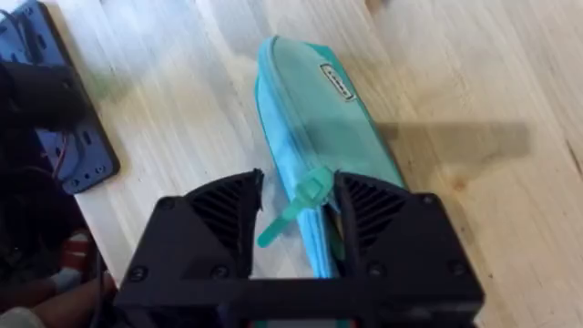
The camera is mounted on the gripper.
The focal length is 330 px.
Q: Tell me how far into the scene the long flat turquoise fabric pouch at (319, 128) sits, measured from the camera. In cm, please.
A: 22.6 cm
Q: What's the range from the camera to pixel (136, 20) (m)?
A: 0.336 m
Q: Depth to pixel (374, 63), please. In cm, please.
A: 28.7 cm
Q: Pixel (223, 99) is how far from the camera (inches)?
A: 12.7 in
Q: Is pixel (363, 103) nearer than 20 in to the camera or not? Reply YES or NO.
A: YES
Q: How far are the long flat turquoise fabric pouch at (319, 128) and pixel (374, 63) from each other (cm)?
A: 10.1 cm
